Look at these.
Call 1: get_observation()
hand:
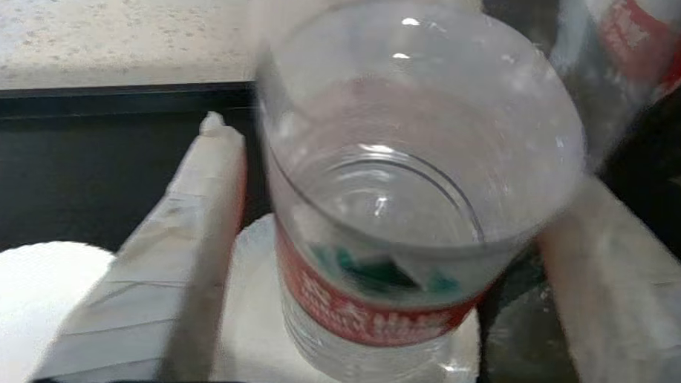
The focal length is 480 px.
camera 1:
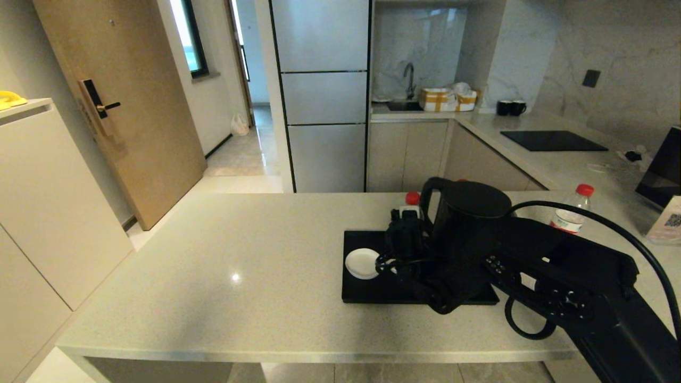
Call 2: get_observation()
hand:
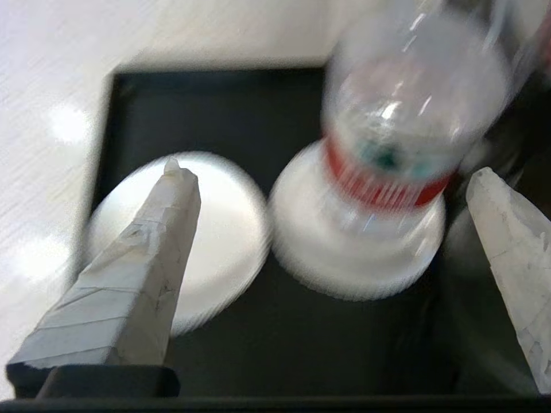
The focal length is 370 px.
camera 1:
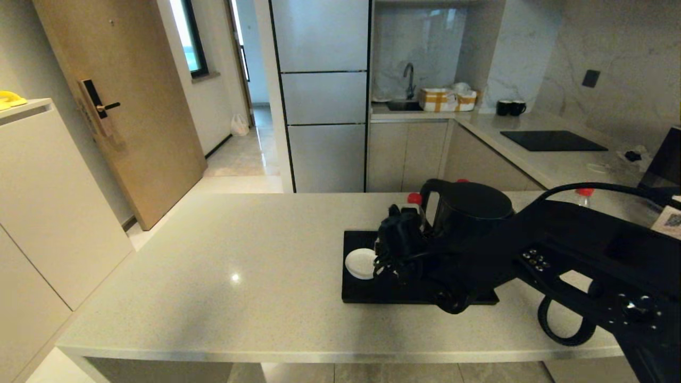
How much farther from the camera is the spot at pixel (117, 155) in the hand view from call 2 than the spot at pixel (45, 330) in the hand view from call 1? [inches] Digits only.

3.3

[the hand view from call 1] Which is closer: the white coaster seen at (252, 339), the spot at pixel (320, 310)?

spot at pixel (320, 310)

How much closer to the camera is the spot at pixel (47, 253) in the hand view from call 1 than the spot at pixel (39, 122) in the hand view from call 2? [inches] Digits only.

3.9

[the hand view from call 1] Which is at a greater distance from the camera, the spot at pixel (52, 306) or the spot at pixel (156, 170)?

spot at pixel (156, 170)

